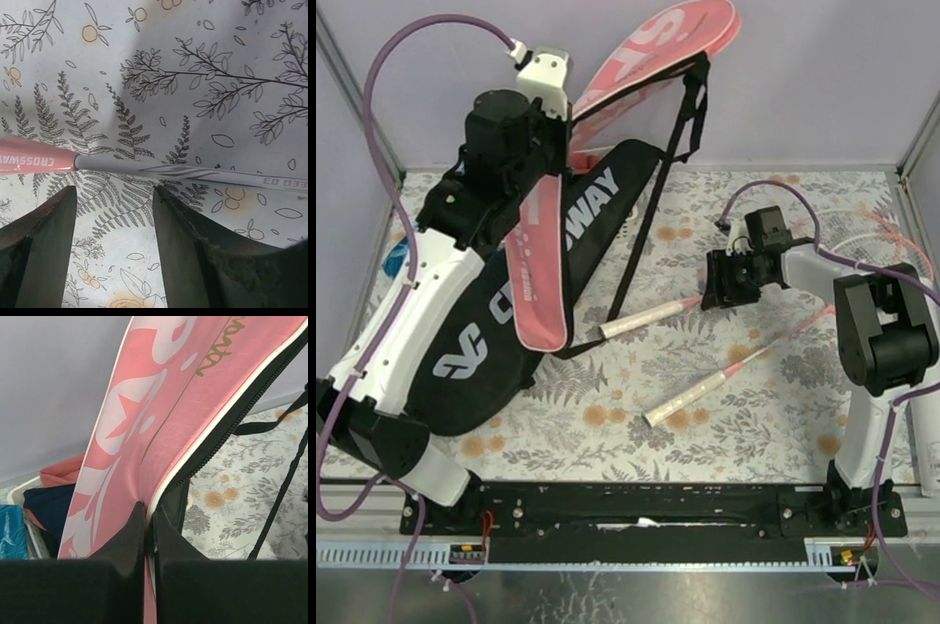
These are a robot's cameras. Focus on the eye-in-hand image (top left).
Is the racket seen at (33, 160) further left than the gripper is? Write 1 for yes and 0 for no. 1
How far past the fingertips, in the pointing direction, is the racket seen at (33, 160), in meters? 0.006 meters
